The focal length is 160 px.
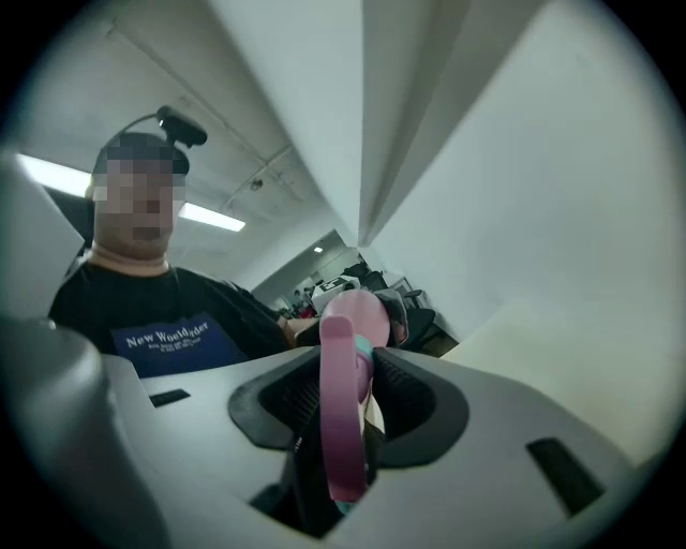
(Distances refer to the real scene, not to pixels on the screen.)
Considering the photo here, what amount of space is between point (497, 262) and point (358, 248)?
3.16m

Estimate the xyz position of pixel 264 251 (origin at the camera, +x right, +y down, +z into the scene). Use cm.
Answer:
(-200.4, -47.1, 362.1)

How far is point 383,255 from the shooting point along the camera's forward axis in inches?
90.59

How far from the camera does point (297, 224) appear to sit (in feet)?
11.49

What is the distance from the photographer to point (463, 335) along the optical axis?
1.02 meters

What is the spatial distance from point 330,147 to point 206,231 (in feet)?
10.99

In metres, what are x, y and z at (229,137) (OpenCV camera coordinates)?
(-1.415, -1.604, 1.350)

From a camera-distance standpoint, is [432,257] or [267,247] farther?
[267,247]

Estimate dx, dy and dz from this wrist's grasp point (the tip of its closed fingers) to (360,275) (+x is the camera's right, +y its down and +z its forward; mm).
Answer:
(152, -9, 1663)

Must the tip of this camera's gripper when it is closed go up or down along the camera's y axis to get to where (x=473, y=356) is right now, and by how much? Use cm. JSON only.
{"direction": "down", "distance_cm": 21.5}

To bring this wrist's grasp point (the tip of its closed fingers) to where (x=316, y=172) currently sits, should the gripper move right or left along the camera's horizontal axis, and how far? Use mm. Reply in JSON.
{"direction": "left", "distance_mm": 322}

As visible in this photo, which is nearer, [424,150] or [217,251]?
[424,150]

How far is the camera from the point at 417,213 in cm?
73.2

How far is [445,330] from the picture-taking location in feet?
4.78

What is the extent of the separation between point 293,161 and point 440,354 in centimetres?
317.9

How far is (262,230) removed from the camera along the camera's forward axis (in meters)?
3.57

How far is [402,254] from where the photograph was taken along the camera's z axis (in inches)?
54.97

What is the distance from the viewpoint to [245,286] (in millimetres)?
3742

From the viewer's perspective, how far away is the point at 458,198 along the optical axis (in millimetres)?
428

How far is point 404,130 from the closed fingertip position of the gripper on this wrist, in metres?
0.63

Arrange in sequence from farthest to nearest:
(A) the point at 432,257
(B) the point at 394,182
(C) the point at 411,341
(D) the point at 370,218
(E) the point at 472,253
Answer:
1. (D) the point at 370,218
2. (C) the point at 411,341
3. (A) the point at 432,257
4. (B) the point at 394,182
5. (E) the point at 472,253

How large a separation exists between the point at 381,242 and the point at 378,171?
4.208ft

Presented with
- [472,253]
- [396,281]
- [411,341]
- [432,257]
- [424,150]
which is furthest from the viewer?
[396,281]

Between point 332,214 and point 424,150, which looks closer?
point 424,150

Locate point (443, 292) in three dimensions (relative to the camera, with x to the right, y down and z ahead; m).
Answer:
(0.649, 0.144, 1.000)

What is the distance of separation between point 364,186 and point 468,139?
0.51 m

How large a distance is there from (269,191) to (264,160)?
936 mm
